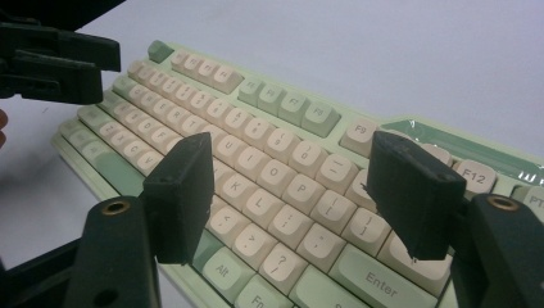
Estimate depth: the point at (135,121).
About 21.3 centimetres.
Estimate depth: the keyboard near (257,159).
About 16.6 centimetres.
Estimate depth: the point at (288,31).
About 30.0 centimetres.
